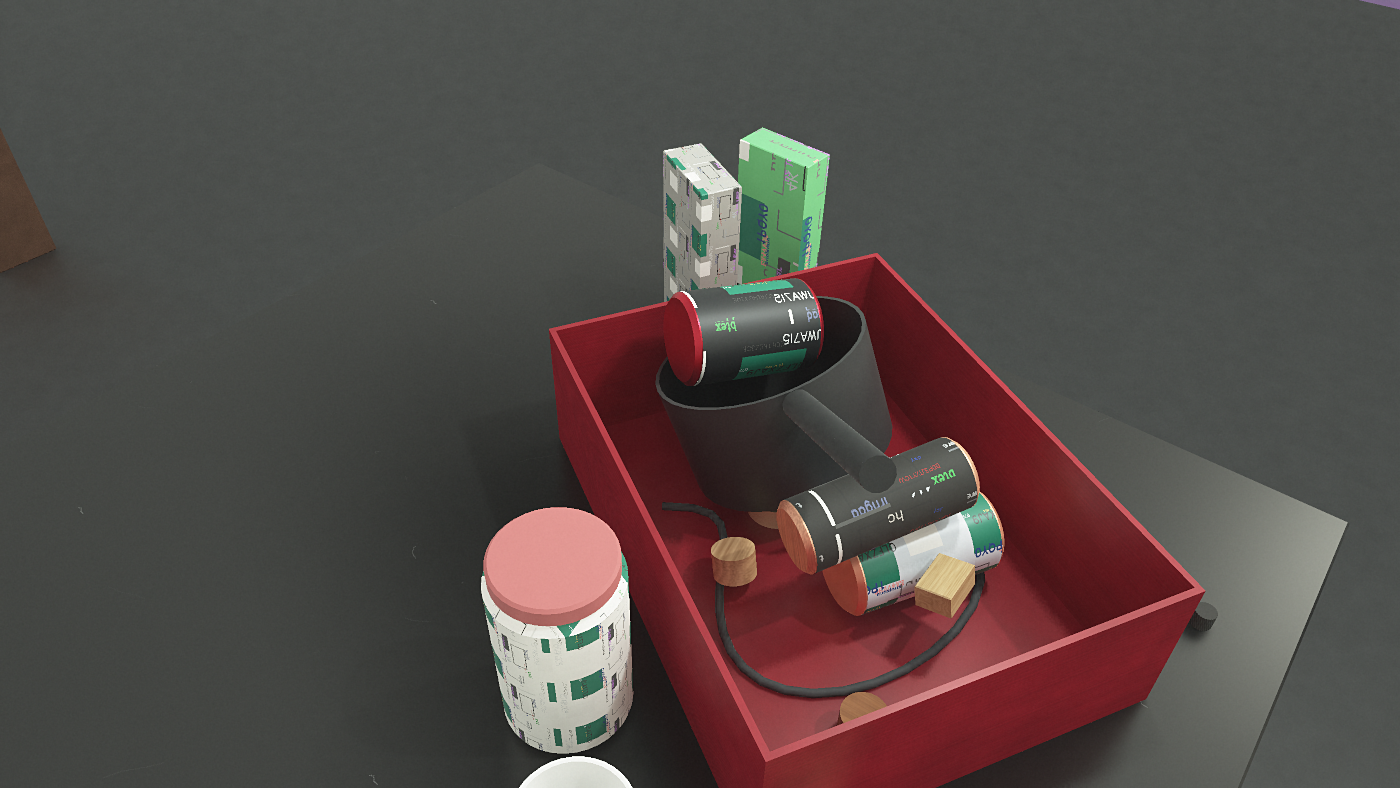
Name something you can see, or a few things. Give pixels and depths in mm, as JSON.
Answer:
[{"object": "box", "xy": [699, 221], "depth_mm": 881}, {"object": "can", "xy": [742, 331], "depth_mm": 778}]

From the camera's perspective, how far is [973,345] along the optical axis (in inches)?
97.50

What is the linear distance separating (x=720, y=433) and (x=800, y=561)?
114 millimetres

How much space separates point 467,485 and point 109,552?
0.273 m

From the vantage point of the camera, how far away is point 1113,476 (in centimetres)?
87.4

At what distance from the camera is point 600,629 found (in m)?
0.597

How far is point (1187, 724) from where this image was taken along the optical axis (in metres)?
0.698

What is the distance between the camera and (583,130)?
10.713 feet

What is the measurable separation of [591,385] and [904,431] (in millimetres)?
278

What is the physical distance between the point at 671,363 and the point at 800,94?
286.9cm

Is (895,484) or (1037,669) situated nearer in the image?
(1037,669)

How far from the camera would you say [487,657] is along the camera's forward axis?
727 millimetres

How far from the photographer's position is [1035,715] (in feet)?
2.135

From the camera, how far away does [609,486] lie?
747 mm

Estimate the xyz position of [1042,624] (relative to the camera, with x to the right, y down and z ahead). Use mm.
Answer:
(251, 169, 754)

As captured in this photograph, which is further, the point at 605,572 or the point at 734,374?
the point at 734,374

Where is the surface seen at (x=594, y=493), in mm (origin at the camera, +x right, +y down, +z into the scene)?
(-83, 78, 808)

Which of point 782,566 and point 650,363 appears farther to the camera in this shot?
point 650,363
